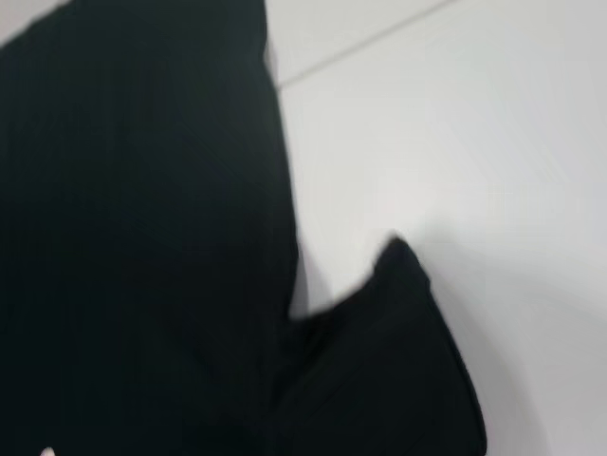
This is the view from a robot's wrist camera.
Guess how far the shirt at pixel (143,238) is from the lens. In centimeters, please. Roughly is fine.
40 cm
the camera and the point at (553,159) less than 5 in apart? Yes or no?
no
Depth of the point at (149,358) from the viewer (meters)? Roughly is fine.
0.35 m
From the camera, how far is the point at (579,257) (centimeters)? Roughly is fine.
26 cm
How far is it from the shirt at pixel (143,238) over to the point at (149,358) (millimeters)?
89 mm
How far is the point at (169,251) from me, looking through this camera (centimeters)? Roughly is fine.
38 cm
